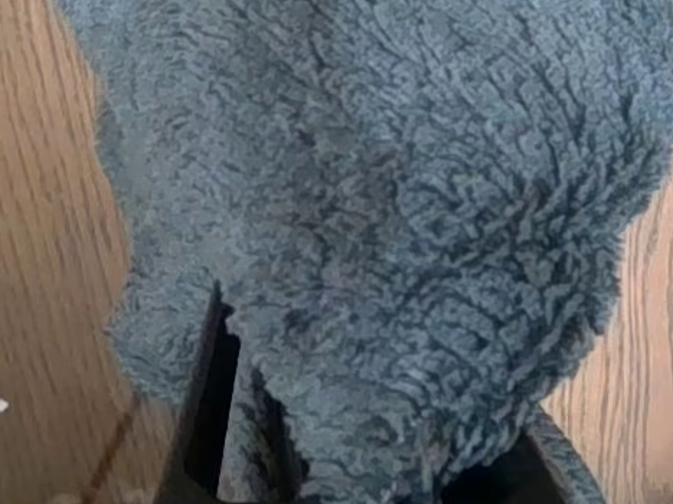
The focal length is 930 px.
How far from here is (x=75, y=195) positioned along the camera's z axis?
460 mm

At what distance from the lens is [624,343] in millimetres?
527

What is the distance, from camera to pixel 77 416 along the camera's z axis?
51.4 cm

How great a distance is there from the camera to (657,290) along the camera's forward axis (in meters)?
0.51

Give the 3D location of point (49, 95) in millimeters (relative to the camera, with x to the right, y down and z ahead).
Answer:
(-141, -76, 437)

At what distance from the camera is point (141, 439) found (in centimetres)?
52.5

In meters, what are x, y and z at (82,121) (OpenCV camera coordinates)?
(-0.126, -0.065, 0.444)

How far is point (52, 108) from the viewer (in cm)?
44.0

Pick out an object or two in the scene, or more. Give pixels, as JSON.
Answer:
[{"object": "teal-grey cloth", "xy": [360, 72]}]

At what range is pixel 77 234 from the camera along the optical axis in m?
0.47

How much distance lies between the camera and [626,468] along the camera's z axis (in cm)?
56.5
